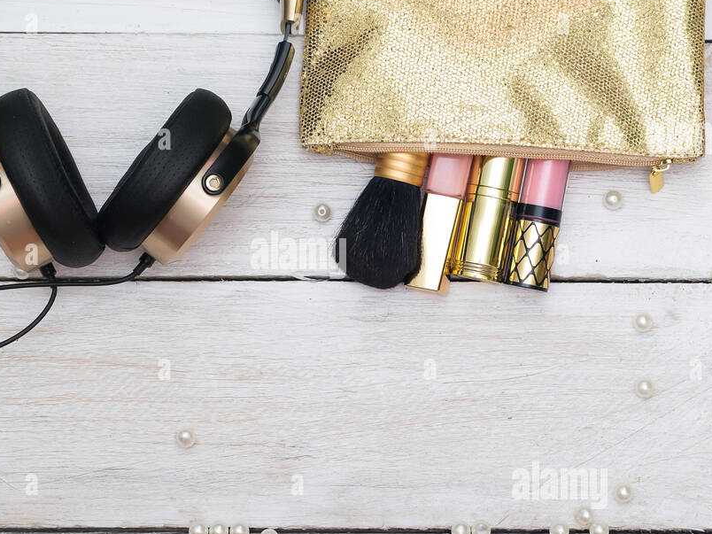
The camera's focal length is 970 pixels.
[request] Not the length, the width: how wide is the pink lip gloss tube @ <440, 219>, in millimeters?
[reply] 15mm
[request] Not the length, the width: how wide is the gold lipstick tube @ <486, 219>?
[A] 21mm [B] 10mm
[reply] A
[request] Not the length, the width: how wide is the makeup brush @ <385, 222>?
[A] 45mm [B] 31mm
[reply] B
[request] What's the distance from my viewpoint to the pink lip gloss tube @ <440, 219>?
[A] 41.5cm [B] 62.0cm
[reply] A
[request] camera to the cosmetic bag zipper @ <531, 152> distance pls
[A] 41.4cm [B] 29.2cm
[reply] A
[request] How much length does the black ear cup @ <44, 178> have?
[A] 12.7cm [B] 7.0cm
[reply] B
